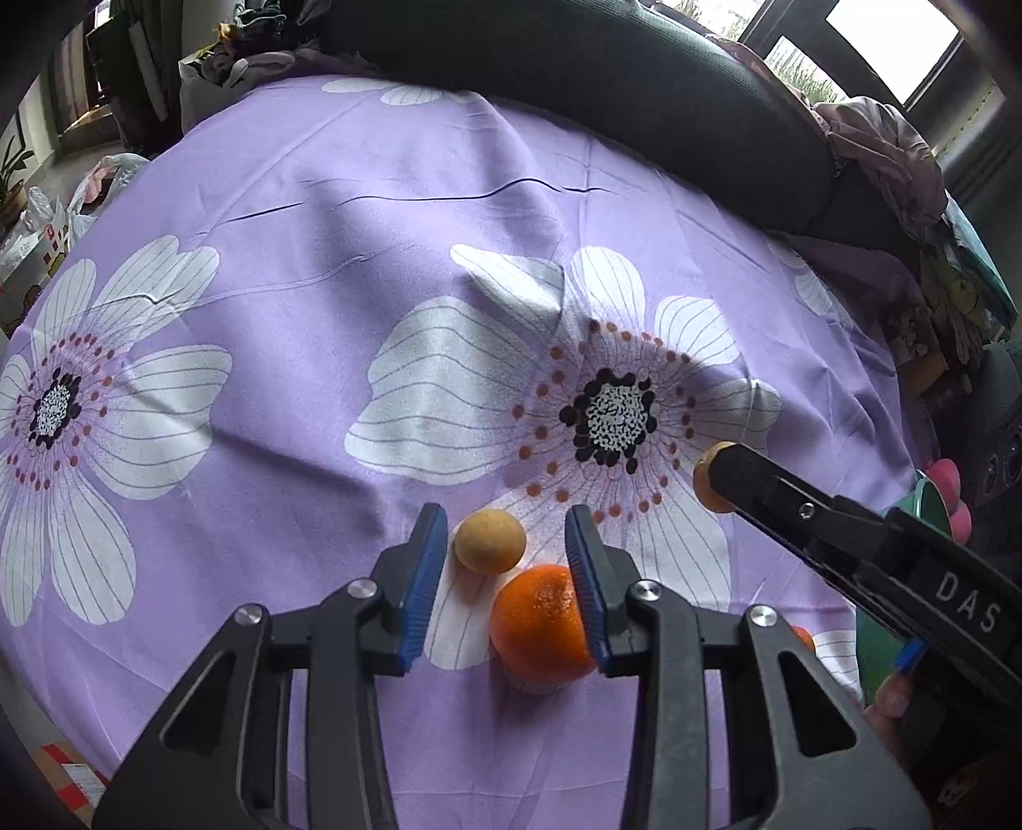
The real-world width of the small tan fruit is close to 2.6 centimeters.
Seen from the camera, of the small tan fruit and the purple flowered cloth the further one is the purple flowered cloth.
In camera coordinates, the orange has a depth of 11.1 centimeters.
